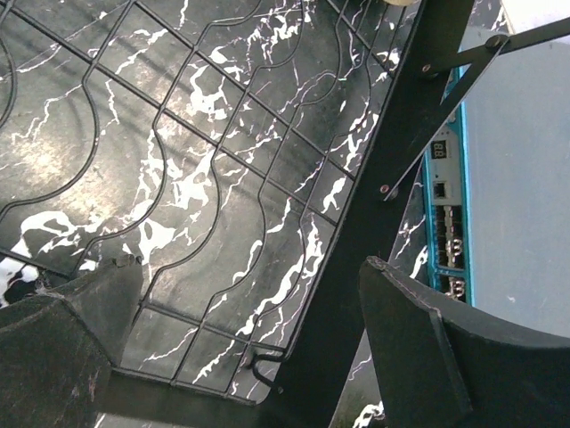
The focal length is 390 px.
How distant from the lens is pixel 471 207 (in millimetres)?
340

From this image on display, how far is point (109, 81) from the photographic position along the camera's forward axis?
0.194 metres

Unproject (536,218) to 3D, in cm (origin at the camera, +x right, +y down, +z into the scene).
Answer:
(26.8, 0.5, 42.0)

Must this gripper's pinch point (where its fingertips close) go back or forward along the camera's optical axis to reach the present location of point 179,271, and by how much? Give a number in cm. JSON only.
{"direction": "forward", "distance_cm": 7.3}

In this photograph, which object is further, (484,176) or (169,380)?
(484,176)

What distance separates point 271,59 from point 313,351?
18.8 centimetres

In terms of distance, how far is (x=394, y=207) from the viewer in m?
0.239

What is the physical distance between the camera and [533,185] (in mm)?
415

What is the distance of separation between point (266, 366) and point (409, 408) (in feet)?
0.536

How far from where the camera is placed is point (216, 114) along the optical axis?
0.233m

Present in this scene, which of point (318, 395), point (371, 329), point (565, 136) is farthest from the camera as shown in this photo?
point (565, 136)

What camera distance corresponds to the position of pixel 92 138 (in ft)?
0.624

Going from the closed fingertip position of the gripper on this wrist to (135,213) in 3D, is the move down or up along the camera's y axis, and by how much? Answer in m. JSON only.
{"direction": "up", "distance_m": 0.019}

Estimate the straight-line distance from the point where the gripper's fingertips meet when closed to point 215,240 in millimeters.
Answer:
92

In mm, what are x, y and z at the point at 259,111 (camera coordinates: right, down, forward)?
(-17, -66, 252)

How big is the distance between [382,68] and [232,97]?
0.151 m

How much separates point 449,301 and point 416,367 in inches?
0.73

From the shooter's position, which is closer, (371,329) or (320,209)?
(371,329)

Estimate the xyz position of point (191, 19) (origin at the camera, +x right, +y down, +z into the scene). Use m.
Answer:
(-0.054, -0.112, 0.220)

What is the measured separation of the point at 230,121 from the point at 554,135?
39.1 cm

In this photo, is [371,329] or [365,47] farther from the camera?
[365,47]

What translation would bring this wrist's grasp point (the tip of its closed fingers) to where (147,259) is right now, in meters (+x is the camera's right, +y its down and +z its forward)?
(-0.062, 0.006, 0.061)

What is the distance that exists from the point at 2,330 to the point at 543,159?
49.3cm

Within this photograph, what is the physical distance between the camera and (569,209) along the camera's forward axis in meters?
0.477

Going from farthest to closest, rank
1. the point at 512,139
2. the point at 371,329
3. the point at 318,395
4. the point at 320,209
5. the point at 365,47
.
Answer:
the point at 512,139 → the point at 365,47 → the point at 320,209 → the point at 318,395 → the point at 371,329

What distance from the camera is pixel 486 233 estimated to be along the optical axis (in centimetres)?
35.7

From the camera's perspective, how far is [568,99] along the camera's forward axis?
1.514ft
